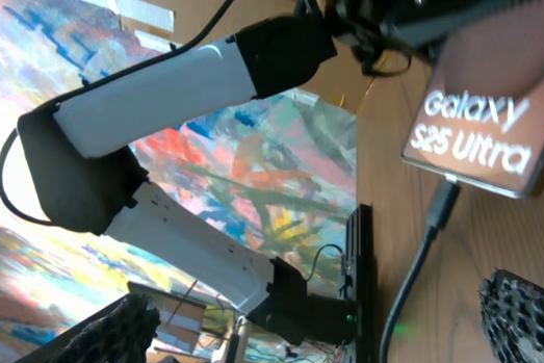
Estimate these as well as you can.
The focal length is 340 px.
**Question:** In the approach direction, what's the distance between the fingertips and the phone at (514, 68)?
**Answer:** Close to 3.0 in.

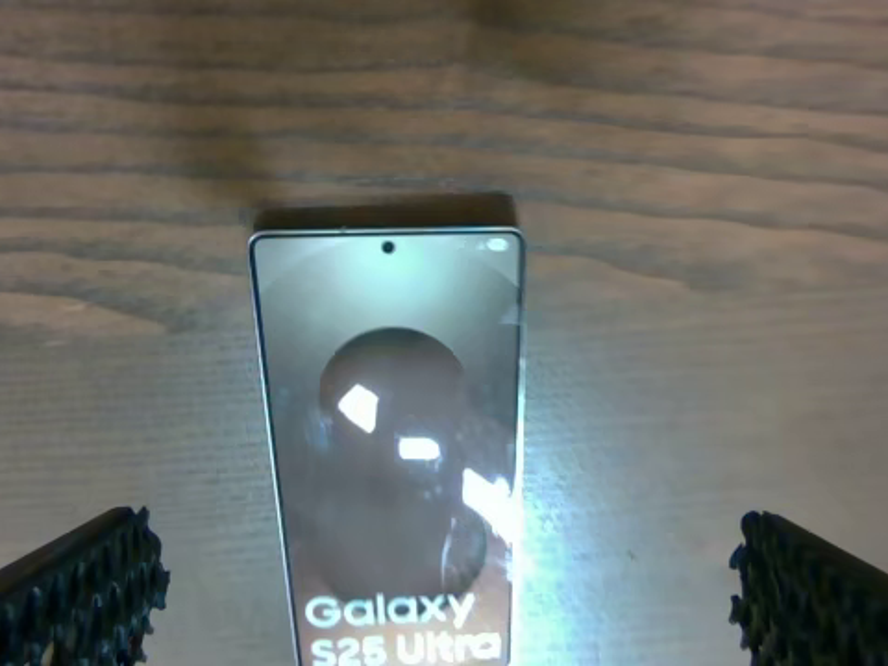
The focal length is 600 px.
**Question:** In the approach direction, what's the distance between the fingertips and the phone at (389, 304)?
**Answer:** Close to 3.5 in.

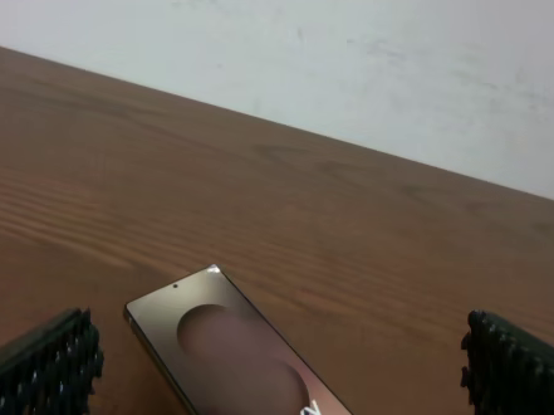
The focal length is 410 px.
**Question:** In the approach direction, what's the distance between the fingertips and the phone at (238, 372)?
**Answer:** Close to 4.1 in.

